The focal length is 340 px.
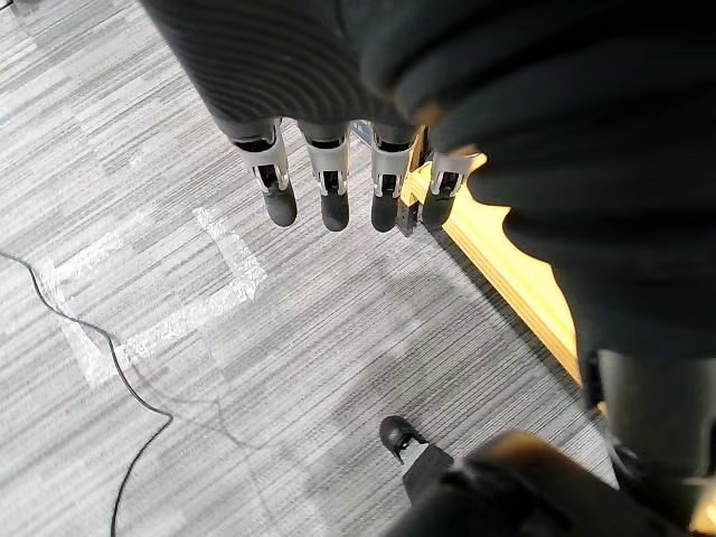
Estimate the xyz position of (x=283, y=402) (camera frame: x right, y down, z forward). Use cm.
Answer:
(-15.3, 22.4, 62.2)

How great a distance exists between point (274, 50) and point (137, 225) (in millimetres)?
845

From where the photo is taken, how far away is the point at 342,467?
0.58 m

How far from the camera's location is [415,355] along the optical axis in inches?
24.59

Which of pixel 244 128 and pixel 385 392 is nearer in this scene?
pixel 244 128

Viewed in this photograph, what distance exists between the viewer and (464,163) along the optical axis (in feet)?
0.47

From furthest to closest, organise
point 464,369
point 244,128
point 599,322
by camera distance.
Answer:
point 464,369
point 244,128
point 599,322

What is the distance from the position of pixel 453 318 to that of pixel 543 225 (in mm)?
596

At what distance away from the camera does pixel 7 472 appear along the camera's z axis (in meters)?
0.63

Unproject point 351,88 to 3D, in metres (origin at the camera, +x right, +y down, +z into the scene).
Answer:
(-0.003, -0.041, 0.072)

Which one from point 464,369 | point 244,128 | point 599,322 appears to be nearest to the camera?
point 599,322

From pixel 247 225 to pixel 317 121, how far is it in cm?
69.3

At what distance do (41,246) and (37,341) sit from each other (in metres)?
0.22

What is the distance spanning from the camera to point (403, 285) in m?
0.66

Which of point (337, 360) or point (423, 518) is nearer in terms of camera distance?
point (423, 518)

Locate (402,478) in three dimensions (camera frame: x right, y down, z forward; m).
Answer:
(0.058, 0.327, 0.560)

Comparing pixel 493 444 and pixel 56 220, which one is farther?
pixel 56 220

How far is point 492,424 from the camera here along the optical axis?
1.902 feet

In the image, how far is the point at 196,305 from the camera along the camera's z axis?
68.5 cm

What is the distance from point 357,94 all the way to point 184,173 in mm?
838

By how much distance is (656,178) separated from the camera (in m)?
0.05

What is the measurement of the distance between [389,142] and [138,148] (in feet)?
3.03

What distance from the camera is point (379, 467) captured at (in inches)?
22.82
